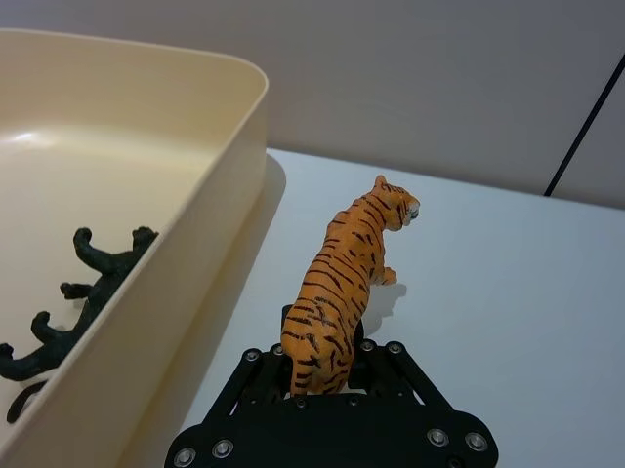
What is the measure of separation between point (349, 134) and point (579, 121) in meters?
0.156

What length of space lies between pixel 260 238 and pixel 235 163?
2.59 inches

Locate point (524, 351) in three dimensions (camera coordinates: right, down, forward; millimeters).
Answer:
(114, 63, 203)

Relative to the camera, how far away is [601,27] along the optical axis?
0.701 feet

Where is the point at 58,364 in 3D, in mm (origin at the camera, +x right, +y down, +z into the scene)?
(-107, 55, 162)

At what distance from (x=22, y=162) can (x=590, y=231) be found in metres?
0.422

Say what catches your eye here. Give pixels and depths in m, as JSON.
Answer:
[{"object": "cream-yellow plastic tub", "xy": [231, 180], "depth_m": 0.195}, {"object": "orange striped plastic tiger", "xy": [347, 279], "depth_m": 0.151}]

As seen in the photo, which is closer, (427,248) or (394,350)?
(394,350)

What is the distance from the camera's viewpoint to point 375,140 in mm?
302

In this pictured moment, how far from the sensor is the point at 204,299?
0.701ft

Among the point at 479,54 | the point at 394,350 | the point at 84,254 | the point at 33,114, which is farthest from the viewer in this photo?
the point at 33,114

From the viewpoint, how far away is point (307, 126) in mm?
308

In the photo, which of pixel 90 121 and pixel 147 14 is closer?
pixel 147 14

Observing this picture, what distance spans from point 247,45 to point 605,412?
0.987 feet

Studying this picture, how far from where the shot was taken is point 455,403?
182 mm

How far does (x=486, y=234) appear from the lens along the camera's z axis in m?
0.262

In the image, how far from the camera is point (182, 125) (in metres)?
0.295

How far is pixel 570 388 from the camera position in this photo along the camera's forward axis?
0.188 metres
